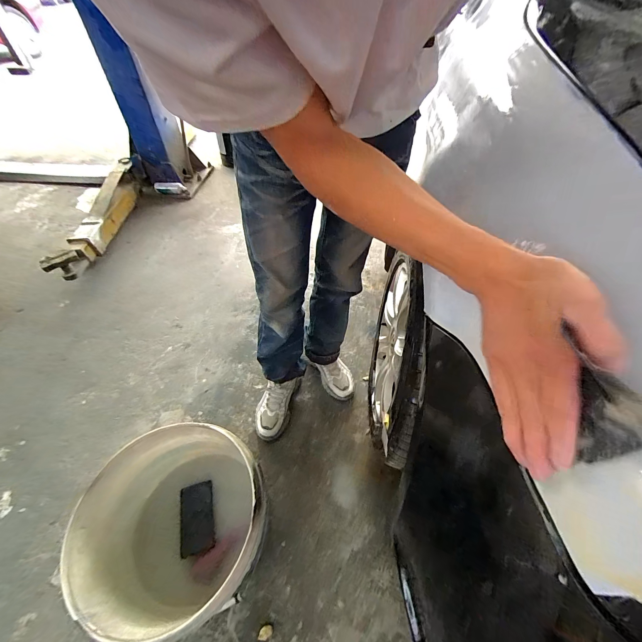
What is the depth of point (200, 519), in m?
0.606
